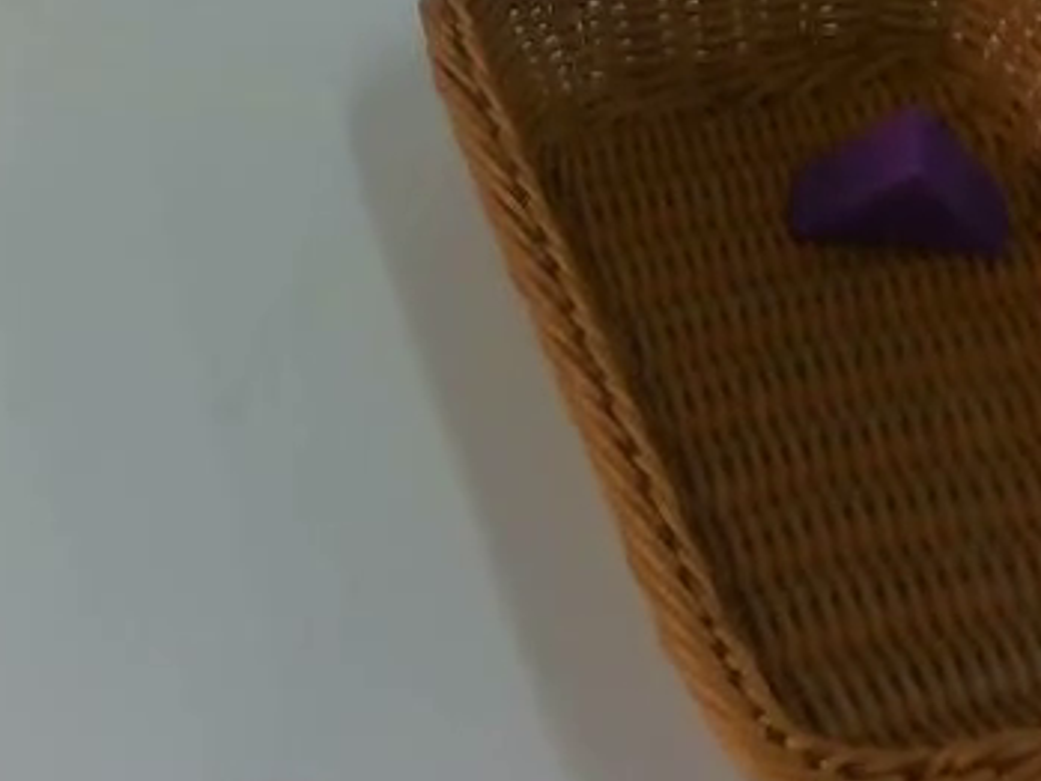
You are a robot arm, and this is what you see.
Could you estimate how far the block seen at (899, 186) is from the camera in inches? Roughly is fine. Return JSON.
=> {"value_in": 20}
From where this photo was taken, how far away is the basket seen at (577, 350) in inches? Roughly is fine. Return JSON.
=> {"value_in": 18}
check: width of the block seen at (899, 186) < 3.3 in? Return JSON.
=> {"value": true}
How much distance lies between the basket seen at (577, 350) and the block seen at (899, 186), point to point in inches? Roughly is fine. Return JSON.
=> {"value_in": 5}
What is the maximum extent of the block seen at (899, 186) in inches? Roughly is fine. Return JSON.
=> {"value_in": 2}
